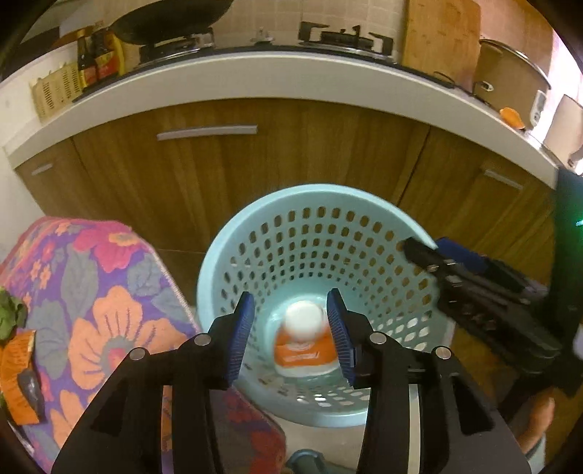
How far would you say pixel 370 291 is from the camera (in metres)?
0.357

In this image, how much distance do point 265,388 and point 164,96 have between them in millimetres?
328

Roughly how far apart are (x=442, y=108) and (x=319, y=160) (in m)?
0.186

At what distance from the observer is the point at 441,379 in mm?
50

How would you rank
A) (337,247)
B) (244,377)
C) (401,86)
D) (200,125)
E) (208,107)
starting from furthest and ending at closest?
(337,247), (200,125), (208,107), (401,86), (244,377)

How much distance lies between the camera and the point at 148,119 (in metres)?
0.229

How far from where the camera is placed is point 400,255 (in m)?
0.277

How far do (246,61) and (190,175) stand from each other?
200mm

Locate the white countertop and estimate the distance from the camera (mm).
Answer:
(255, 76), 189 mm

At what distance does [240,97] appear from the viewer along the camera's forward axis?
21.1 cm

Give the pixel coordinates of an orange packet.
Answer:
(17, 379)

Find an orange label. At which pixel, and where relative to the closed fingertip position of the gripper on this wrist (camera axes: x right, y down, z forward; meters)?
(306, 347), offset (0.026, 0.149, 0.227)

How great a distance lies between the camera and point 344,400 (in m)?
0.177

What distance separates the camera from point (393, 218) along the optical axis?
26.7 centimetres

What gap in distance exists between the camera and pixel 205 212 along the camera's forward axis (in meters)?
0.383

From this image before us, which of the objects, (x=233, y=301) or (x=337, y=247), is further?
(x=337, y=247)

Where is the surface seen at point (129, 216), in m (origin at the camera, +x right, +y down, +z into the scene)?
(-0.354, -0.053, 0.394)

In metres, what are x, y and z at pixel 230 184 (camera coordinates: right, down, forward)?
(-0.095, -0.088, 0.332)

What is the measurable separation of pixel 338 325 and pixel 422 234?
0.684ft

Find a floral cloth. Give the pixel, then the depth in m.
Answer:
[102, 292], 0.121 m

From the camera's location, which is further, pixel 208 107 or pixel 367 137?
pixel 367 137
